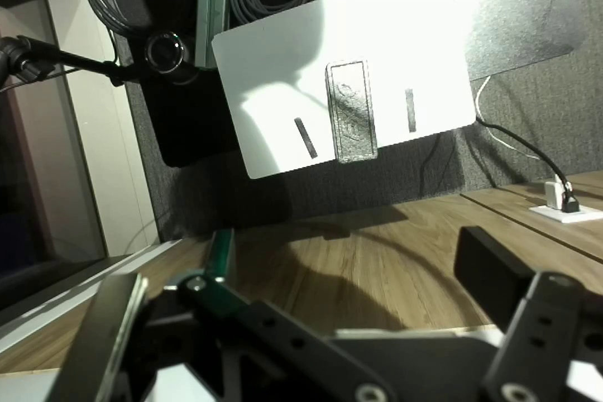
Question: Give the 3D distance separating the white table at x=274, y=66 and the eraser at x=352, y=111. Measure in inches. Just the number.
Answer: 4.9

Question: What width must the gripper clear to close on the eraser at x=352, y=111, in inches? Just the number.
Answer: 2.0

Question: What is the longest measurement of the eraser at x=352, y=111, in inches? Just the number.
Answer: 4.8

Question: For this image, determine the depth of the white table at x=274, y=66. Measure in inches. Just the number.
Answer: 21.5

